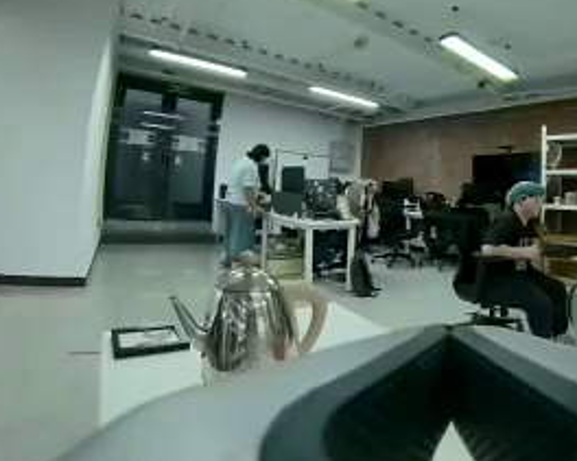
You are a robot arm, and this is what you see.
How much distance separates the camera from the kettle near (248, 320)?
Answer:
53 cm
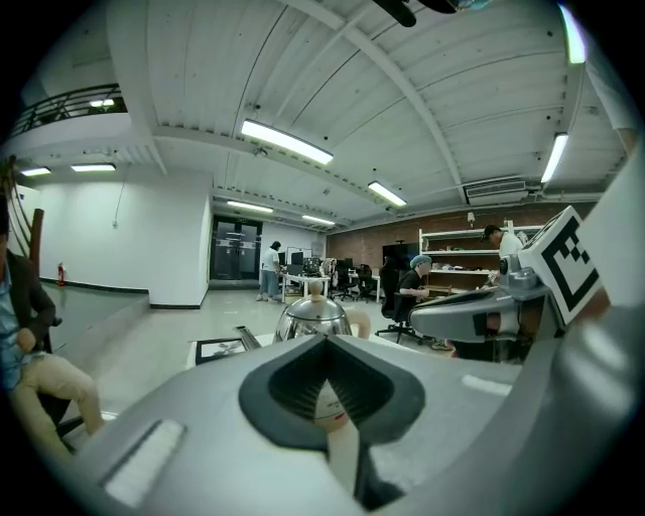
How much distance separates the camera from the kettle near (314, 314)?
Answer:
21 cm
